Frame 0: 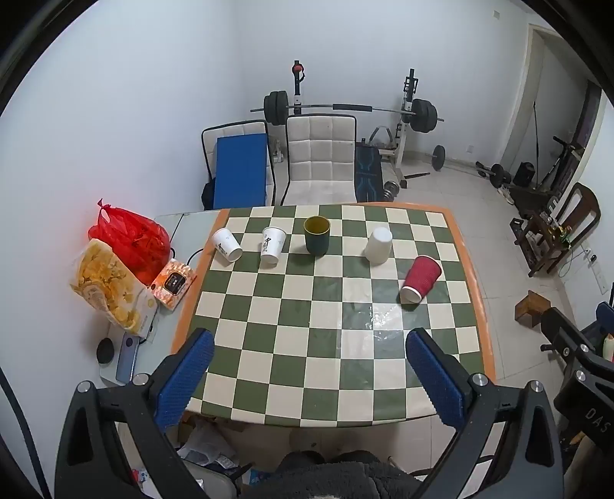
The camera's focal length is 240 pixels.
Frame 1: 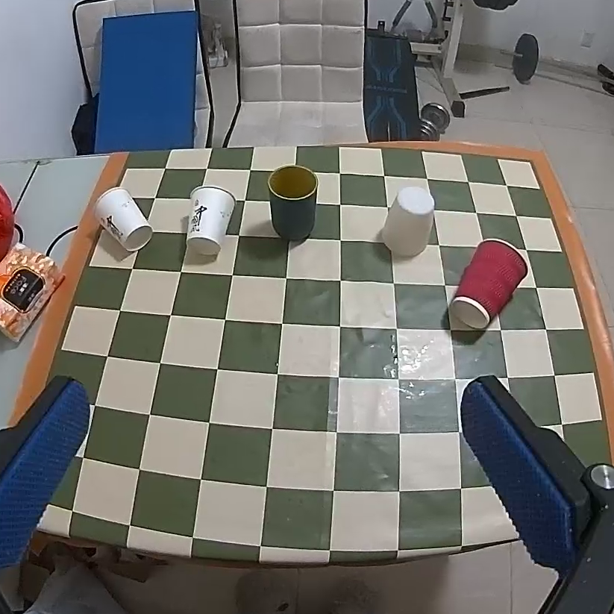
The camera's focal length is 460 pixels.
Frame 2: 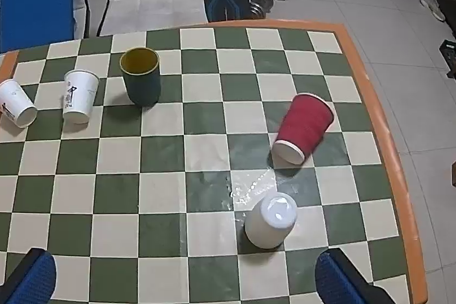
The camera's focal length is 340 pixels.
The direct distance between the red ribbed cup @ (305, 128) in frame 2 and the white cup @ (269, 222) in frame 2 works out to 189 mm.
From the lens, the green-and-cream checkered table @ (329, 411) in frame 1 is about 543 mm away.
